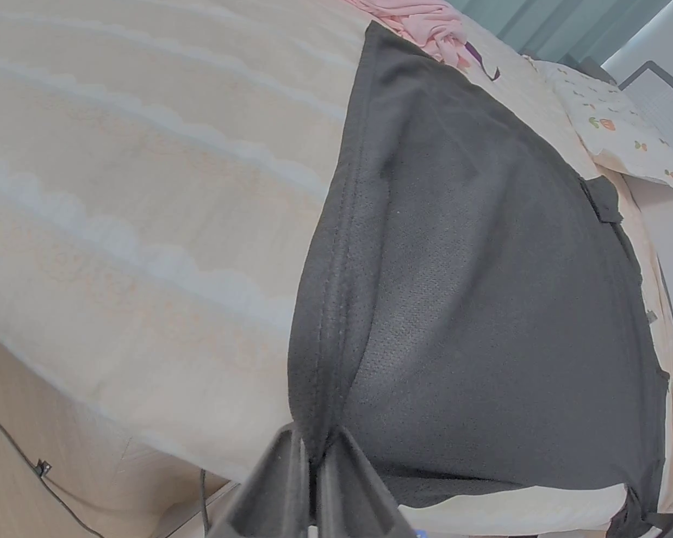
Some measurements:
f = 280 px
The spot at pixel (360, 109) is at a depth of 7.4 in.
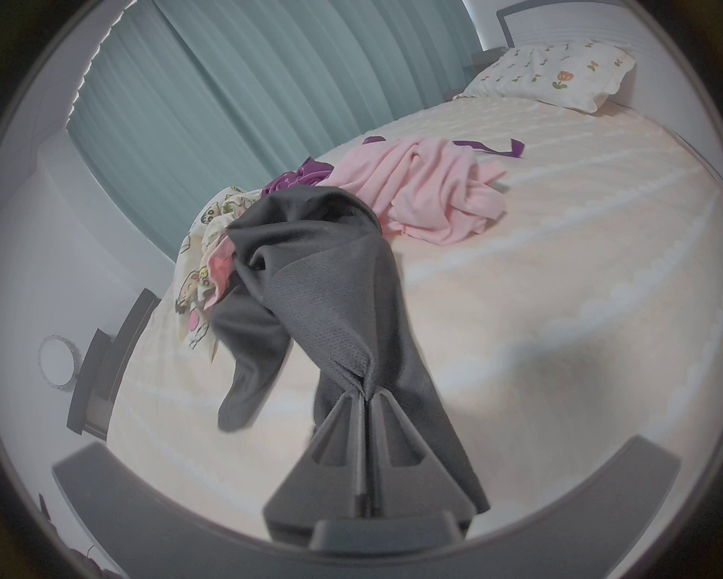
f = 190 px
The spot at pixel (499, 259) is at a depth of 4.5 in.
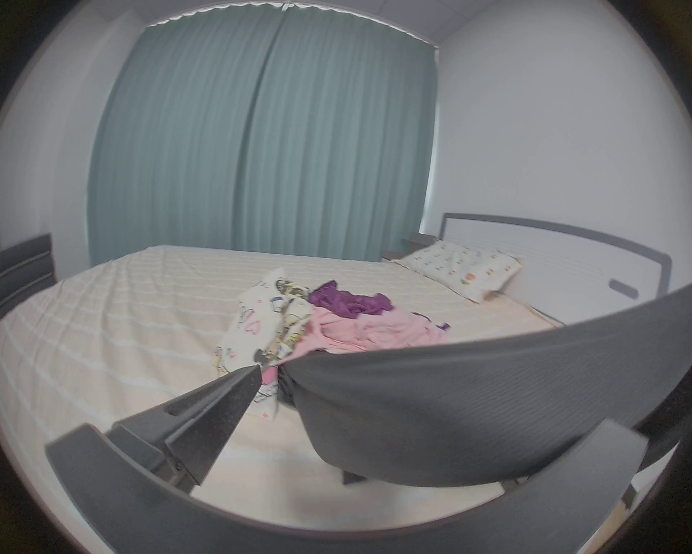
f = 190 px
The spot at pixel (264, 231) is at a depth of 52.7 in.
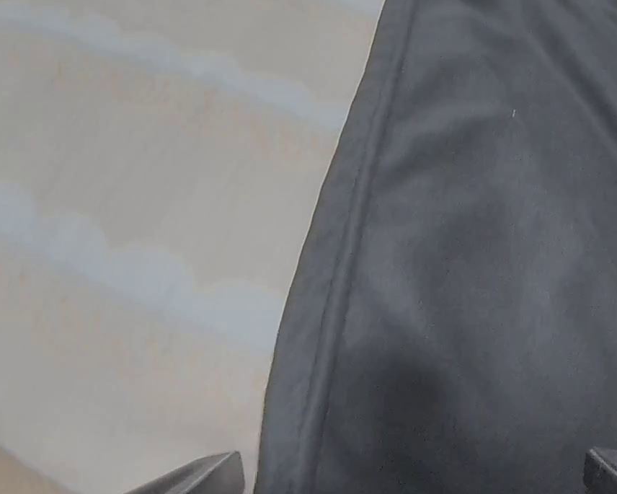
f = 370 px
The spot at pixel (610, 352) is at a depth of 4.0 in.
